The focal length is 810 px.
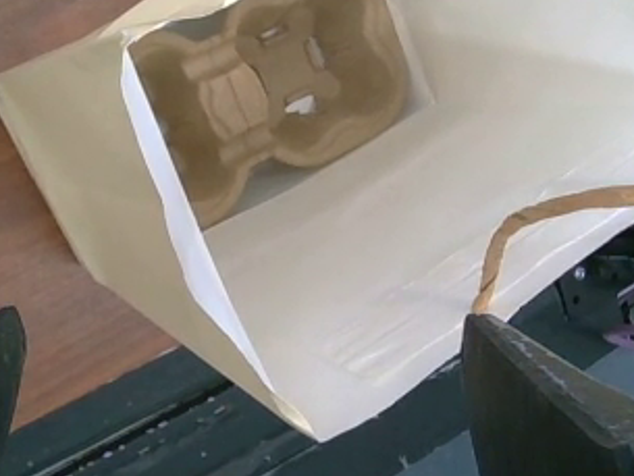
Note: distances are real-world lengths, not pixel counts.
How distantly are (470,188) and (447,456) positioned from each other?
0.981ft

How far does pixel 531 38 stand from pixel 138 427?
300mm

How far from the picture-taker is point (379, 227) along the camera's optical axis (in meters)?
0.331

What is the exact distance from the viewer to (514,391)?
0.387 feet

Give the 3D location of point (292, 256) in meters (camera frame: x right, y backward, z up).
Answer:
(-0.011, -0.343, -0.008)

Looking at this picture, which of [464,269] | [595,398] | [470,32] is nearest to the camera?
[595,398]

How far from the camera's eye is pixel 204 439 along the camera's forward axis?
48.7cm

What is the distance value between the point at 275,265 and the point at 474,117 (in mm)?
131

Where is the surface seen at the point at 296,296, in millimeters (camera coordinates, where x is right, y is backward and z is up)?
(-8, -297, -21)

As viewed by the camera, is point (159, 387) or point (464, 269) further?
point (159, 387)

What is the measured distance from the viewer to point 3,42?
0.404 metres

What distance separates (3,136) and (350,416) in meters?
0.283

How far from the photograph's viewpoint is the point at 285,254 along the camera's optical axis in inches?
13.80

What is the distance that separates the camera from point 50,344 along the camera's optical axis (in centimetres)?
43.8

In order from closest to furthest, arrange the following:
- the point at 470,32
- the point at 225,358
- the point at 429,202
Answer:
the point at 225,358, the point at 429,202, the point at 470,32

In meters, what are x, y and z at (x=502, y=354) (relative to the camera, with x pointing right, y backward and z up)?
(0.028, -0.124, -0.017)

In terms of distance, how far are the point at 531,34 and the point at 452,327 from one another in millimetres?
177

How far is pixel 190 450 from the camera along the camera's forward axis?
0.483 m

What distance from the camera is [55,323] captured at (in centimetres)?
43.8

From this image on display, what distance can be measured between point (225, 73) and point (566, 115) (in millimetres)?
206

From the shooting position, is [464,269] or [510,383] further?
[464,269]

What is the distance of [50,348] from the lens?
438 millimetres

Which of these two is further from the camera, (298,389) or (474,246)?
(474,246)
